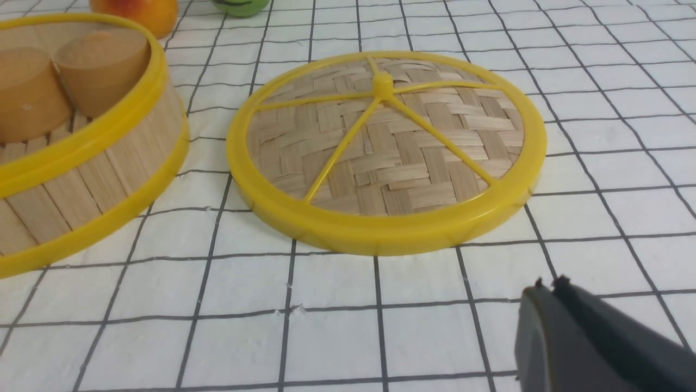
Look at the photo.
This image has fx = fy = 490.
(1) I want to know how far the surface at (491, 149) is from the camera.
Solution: About 0.31m from the camera.
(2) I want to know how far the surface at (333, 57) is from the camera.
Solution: About 0.43m from the camera.
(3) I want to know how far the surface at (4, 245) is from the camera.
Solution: About 0.28m from the camera.
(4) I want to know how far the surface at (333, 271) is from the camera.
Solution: About 0.28m from the camera.
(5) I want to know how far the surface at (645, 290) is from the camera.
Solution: About 0.26m from the camera.
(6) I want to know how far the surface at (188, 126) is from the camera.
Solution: About 0.38m from the camera.
